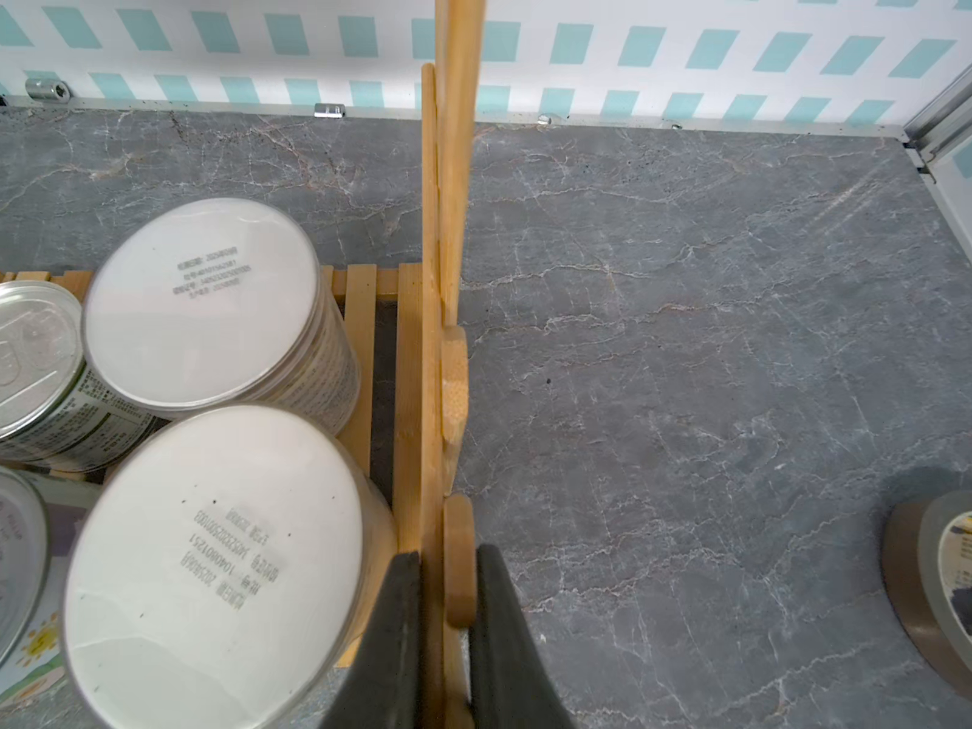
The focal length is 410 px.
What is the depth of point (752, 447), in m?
0.26
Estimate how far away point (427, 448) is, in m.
0.09
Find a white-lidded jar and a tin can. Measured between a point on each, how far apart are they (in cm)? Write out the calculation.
White-lidded jar: pixel (212, 322), depth ≈ 15.1 cm
Tin can: pixel (1, 393), depth ≈ 17.6 cm
Gap across the image ≈ 10.9 cm
Depth gap = 17.6 - 15.1 = 2.5 cm
Straight-line distance = √(gap across the image² + depth gap²) = √(10.9² + 2.5²) = 11.2 cm
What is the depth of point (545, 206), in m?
0.33
